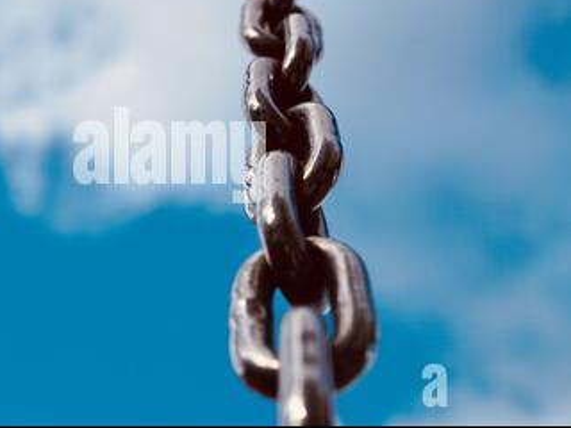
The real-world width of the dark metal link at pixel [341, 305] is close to three centimetres.
